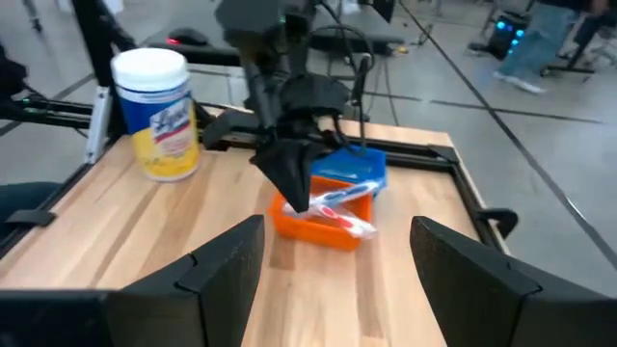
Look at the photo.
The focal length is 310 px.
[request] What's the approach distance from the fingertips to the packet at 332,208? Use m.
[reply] 0.339 m
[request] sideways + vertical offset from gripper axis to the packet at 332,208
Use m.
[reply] 0.024 m right, then 0.163 m down
